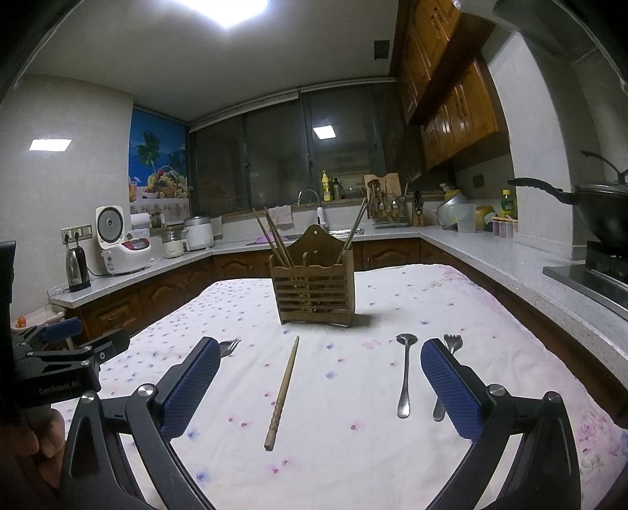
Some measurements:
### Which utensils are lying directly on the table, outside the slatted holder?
Two forks, a spoon and a chopstick

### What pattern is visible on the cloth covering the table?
Small scattered flowers

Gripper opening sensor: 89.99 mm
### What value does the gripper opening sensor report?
The gripper opening sensor reports 89.99 mm.

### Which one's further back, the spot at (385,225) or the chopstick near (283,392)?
The farther one is the spot at (385,225).

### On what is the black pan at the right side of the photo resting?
The black pan is resting on the stove.

